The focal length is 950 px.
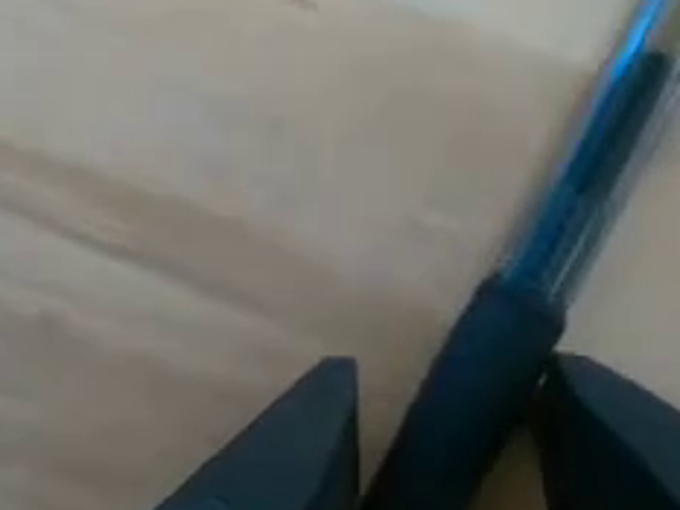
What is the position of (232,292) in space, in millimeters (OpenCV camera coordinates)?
(-11, 4, 102)

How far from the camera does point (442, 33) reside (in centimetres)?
10.6

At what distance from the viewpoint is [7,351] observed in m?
0.10

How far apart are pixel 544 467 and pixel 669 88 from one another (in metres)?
0.04

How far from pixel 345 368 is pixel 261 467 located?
0.03 meters

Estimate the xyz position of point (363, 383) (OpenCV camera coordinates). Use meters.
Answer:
(0.003, 0.013, 0.101)

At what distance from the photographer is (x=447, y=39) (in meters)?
0.11

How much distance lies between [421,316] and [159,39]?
0.138 feet

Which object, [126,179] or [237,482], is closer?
[237,482]

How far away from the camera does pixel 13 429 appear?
0.10m

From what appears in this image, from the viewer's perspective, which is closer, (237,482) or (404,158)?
(237,482)

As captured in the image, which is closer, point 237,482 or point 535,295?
point 237,482

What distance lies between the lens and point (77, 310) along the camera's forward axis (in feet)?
0.33

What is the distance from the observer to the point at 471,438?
3.81 inches

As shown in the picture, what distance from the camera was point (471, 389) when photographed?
9.7cm

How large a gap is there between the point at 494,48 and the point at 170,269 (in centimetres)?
4.3

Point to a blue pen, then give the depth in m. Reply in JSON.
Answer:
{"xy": [666, 71], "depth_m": 0.101}

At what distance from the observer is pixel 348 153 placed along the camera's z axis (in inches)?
4.09
